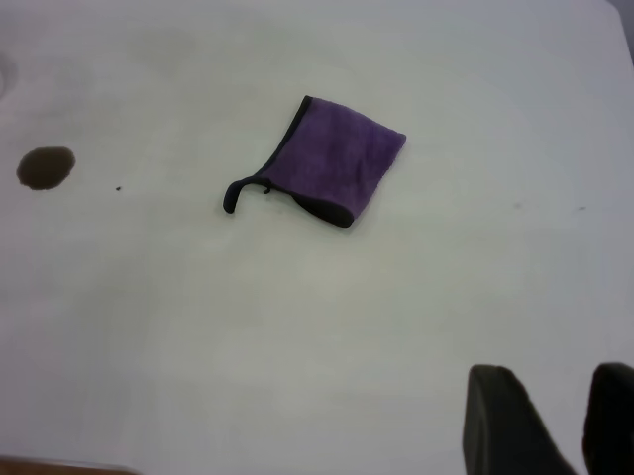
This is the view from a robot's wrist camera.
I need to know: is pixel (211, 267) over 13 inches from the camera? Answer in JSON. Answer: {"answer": true}
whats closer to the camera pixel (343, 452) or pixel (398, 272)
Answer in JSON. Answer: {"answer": "pixel (343, 452)"}
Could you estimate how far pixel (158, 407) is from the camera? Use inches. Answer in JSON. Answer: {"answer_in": 18.2}
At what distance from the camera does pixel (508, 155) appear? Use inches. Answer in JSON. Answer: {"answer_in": 23.2}
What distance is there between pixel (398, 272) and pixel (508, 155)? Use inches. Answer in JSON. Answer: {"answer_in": 6.8}
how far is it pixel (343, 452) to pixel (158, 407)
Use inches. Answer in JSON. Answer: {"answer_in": 5.7}
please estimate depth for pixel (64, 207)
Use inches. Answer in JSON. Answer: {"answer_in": 21.5}
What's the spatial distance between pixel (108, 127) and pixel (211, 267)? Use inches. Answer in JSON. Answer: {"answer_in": 7.5}
